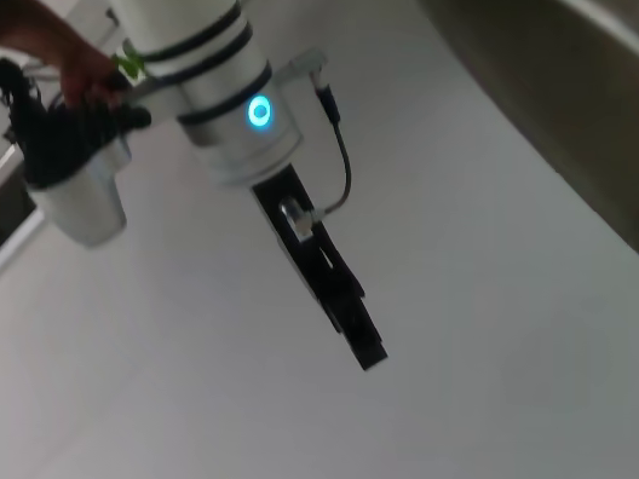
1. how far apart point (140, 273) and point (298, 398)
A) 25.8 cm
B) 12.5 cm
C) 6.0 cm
A) 25.8 cm
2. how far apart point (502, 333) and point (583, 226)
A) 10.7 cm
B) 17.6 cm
A) 10.7 cm
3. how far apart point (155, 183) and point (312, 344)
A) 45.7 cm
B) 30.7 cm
B) 30.7 cm
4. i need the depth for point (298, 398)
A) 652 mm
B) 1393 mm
A) 652 mm
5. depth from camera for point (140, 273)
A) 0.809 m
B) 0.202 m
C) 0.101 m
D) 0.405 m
A) 0.809 m
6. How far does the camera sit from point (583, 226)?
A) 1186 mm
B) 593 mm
B) 593 mm
